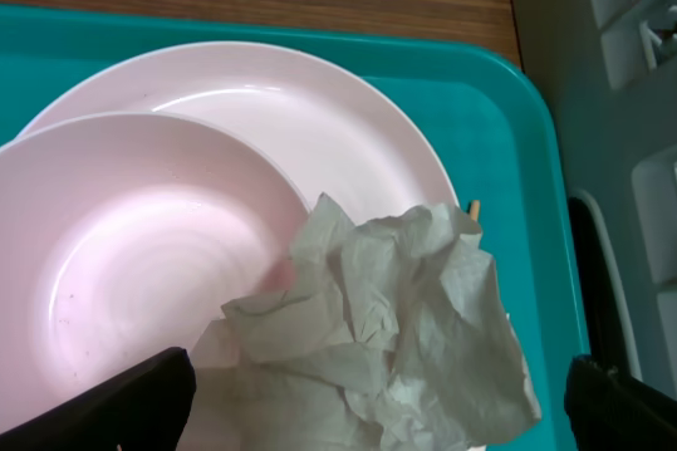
1. Before grasping, in my camera's picture, do I need to go up or down to point straight at the teal tray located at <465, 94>?
up
2. From the wrist camera view, is the teal tray on the gripper's left side?
no
3. Describe the move, relative to the hand, that would put the fingertips at the plate located at <298, 107>.
36 millimetres to the left, then 40 millimetres up, then 115 millimetres forward
4. how far do I still have to push forward to be even with the teal tray
roughly 158 millimetres
